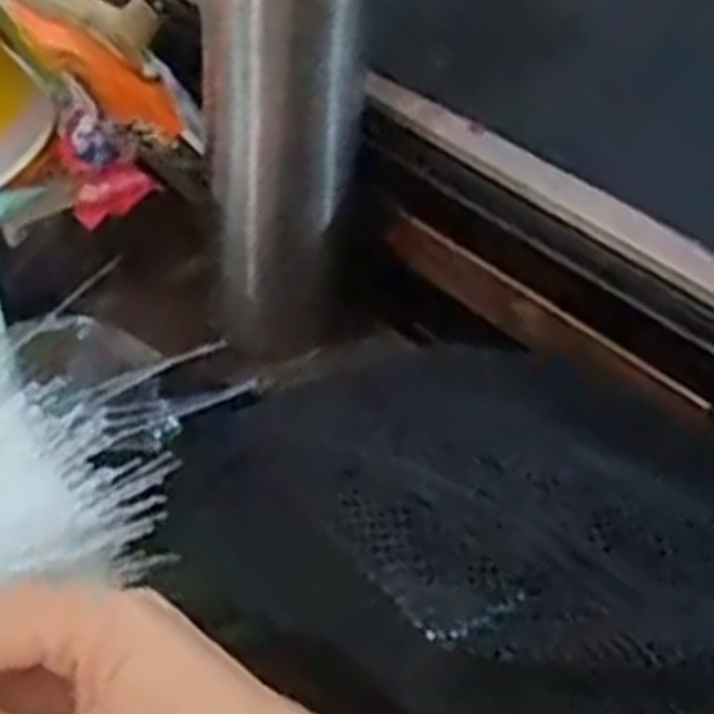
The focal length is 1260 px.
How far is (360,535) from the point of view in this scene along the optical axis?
41.8 cm

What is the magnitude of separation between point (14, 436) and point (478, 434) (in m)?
0.17

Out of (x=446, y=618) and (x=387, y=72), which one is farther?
(x=387, y=72)

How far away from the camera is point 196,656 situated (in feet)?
1.14

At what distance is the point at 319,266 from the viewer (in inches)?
21.09

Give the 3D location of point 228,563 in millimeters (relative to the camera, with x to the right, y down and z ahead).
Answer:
(-47, 75, 454)

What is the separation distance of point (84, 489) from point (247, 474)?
0.06 meters

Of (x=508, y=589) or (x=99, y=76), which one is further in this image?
(x=99, y=76)

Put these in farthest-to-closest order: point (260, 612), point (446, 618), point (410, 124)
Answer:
1. point (410, 124)
2. point (260, 612)
3. point (446, 618)

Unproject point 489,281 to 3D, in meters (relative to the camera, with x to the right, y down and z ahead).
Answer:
(0.054, -0.031, 0.524)

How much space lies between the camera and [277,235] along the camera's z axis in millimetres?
521

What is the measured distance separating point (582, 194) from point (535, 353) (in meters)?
0.08

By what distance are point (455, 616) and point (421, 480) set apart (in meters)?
0.05

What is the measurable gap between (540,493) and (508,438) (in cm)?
2.2

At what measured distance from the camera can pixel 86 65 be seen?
1.544 feet

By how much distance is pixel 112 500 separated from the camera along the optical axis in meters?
0.46

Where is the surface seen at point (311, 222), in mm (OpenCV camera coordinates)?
(-19, -56, 523)

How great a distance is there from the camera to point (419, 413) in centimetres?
43.5

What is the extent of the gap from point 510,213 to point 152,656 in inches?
9.29

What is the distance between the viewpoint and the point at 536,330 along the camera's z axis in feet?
1.69

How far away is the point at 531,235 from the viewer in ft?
1.62

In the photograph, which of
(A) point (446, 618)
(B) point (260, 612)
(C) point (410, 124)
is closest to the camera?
(A) point (446, 618)

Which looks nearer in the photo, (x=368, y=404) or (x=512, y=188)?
(x=368, y=404)
